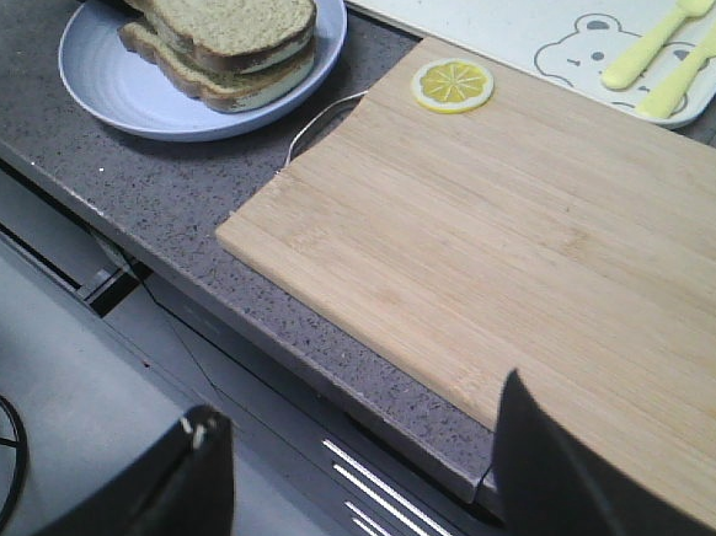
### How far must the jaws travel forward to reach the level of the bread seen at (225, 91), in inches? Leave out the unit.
14.6

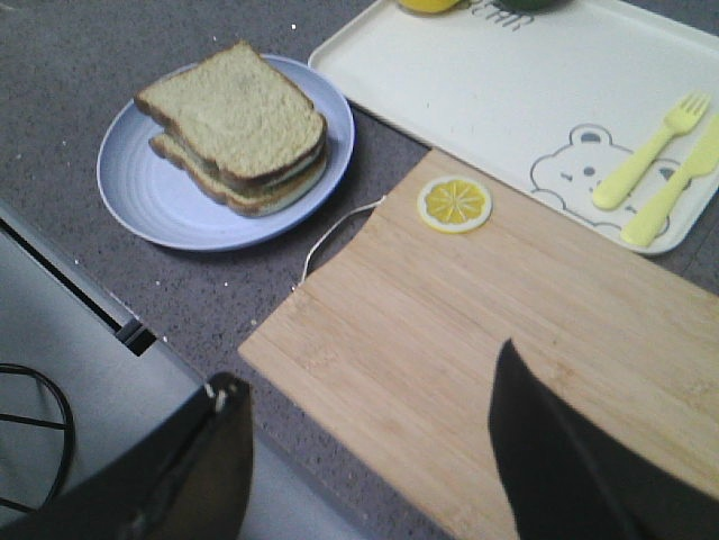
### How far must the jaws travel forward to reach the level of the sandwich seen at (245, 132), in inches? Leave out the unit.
14.1

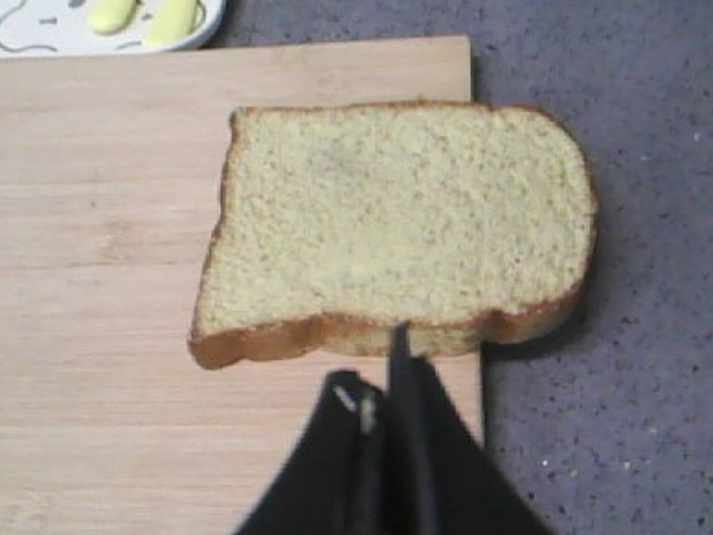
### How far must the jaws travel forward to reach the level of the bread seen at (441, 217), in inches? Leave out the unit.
8.0

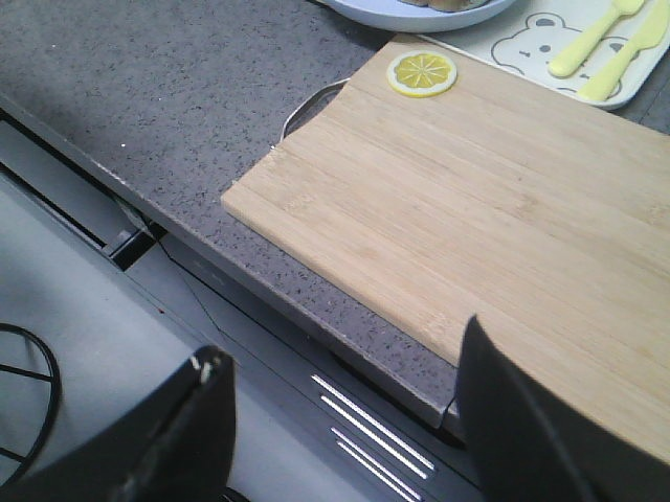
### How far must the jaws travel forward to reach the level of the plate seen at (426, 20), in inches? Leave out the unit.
15.2

